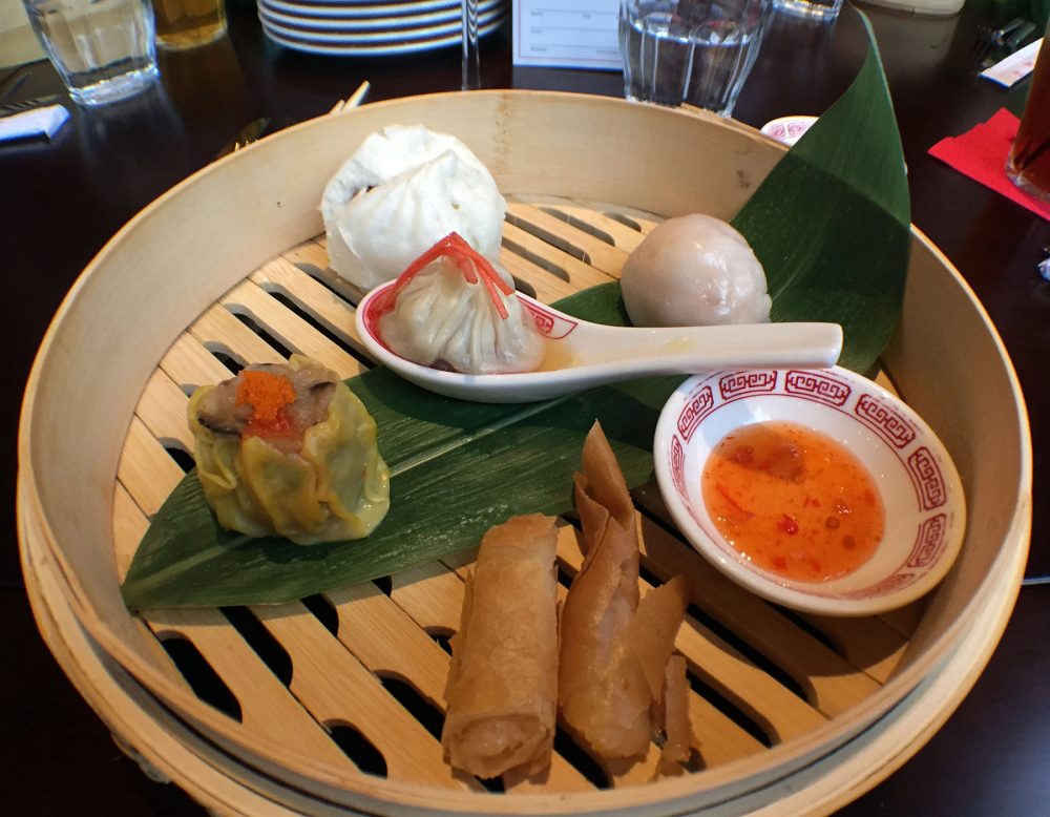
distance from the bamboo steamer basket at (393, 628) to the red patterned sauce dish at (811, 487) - 0.12m
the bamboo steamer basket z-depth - 0.23m
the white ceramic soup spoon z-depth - 0.28m
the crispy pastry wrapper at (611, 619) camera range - 0.21m
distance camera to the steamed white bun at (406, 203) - 0.30m
